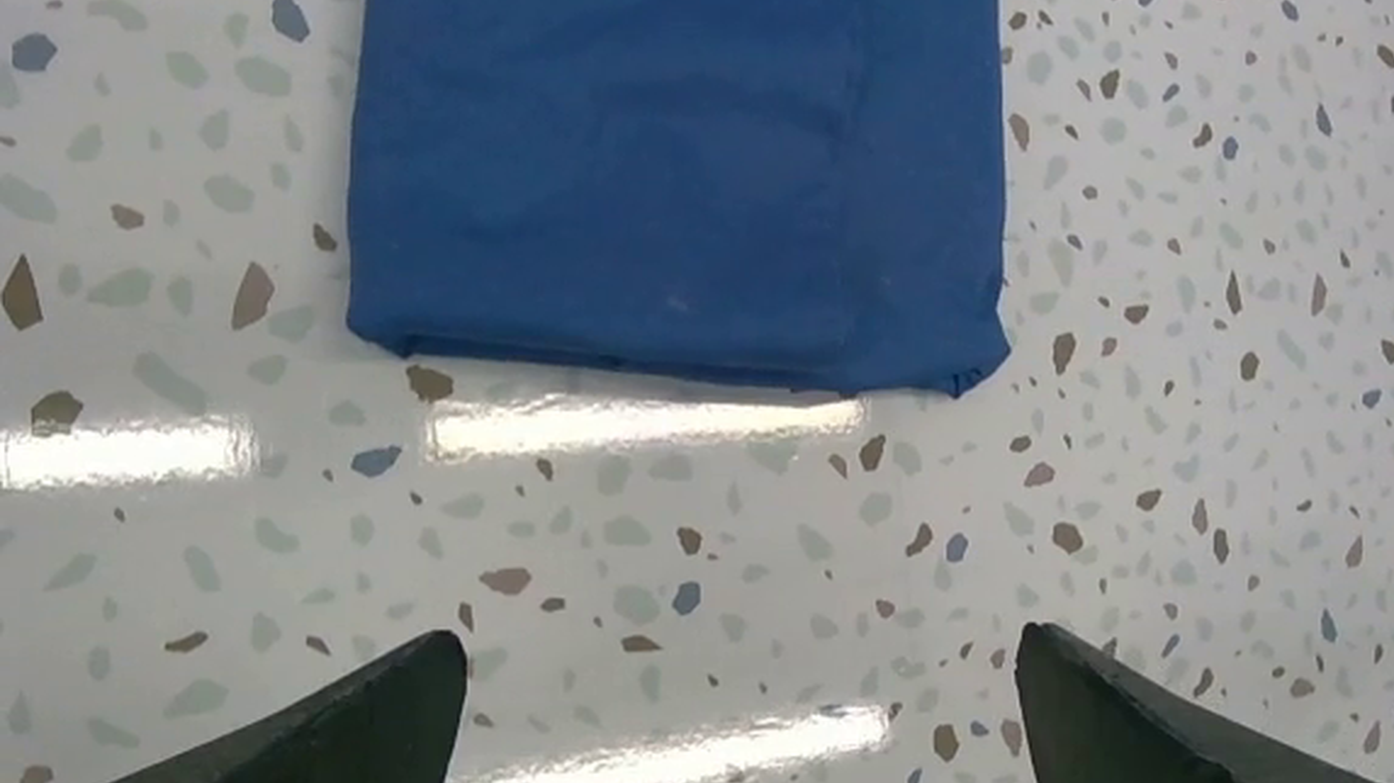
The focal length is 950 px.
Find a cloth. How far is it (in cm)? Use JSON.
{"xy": [677, 130], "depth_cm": 39.0}
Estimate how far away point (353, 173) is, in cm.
35.9
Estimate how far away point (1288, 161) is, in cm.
59.8
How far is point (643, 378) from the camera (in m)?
0.43
